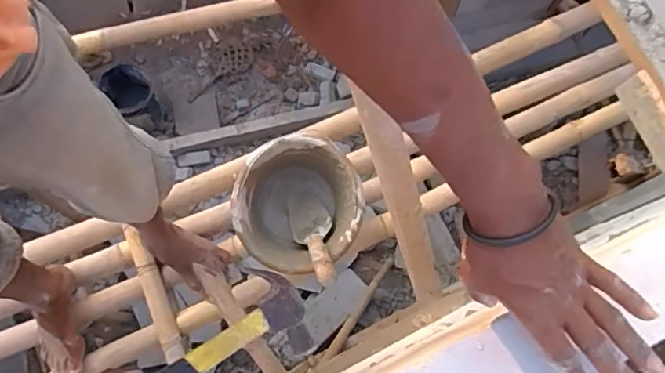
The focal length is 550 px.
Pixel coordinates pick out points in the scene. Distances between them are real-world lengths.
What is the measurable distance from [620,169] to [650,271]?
28.01 inches

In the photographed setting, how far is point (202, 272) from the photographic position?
901mm

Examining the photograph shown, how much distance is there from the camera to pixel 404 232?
3.303 ft

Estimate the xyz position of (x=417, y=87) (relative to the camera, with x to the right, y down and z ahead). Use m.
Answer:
(0.055, -0.064, 0.352)

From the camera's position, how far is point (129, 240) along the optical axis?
1.215m

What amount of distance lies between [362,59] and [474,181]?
0.113m

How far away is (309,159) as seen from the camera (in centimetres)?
115.5

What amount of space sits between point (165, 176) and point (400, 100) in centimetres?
64.8

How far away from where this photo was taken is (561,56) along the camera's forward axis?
139.4 centimetres

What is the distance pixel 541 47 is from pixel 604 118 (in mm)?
261

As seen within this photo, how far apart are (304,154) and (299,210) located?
14.2 centimetres

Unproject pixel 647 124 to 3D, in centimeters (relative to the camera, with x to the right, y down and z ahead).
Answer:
(64.4, -12.8, 112.0)

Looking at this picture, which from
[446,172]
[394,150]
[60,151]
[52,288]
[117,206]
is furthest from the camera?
[52,288]

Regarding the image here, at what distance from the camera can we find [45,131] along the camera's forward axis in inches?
21.54

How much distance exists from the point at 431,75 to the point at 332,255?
75.5 cm

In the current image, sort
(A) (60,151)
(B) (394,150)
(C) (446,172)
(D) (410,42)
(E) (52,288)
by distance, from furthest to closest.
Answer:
(E) (52,288) → (B) (394,150) → (A) (60,151) → (C) (446,172) → (D) (410,42)

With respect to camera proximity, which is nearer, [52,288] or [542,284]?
[542,284]

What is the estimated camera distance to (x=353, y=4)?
0.316 meters

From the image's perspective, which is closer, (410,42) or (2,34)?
(410,42)

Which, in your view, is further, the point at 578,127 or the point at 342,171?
the point at 578,127

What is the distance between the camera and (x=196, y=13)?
1.505m

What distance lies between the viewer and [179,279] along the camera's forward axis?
4.074 ft

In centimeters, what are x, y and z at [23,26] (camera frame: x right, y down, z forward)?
(-25.5, -13.2, 45.2)
